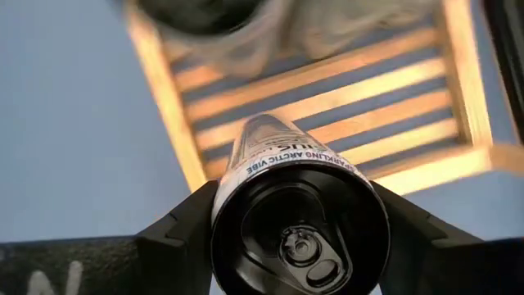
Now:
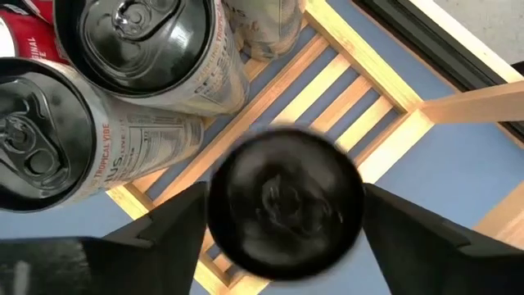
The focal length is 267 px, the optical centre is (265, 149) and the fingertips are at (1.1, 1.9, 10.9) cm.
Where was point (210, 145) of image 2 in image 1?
[271, 78]
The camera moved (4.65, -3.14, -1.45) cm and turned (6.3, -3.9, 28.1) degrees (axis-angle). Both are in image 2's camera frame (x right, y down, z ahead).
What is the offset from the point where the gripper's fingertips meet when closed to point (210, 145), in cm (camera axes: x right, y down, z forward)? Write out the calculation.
Match in image 1: (271, 78)
Lens distortion: small
Corrected for the turn = (271, 78) rotated by (-6.3, 3.9, -28.1) degrees = (262, 109)
Shift in x = 262 - 210 = 52 px
Pixels from centre = 262 - 265 = -3 px
Depth = (focal length × move right - pixels from centre × move ahead) / shift = (267 × 4.65 - (-3) × (-1.45)) / 52 = (1241.55 - 4.35) / 52 = 1237.2 / 52 = 23.8 cm
Right of the camera = (x - centre x) × depth / focal length = (210 - 265) × 23.8 / 267 = -4.9 cm
Down from the camera = (y - centre y) × depth / focal length = (145 - 149) × 23.8 / 267 = -0.4 cm
Offset = (right, down, depth) - fingertips = (-4.9, -0.4, 23.8) - (1.1, 1.9, 10.9) = (-6.0, -2.3, 12.9) cm
Between the fingers? no
